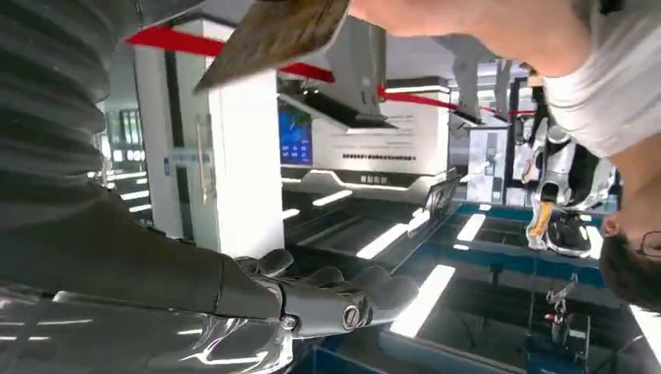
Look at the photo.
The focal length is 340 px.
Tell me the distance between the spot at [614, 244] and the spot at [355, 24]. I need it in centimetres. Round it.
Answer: Looks like 101 centimetres.
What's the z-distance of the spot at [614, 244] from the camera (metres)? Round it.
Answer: The spot at [614, 244] sits about 0.69 metres away.
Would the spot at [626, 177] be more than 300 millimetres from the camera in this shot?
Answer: Yep.
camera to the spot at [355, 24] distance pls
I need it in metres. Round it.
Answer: The camera is 1.21 metres from the spot at [355, 24].
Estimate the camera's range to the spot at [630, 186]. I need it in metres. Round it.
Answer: 0.66 metres from the camera.
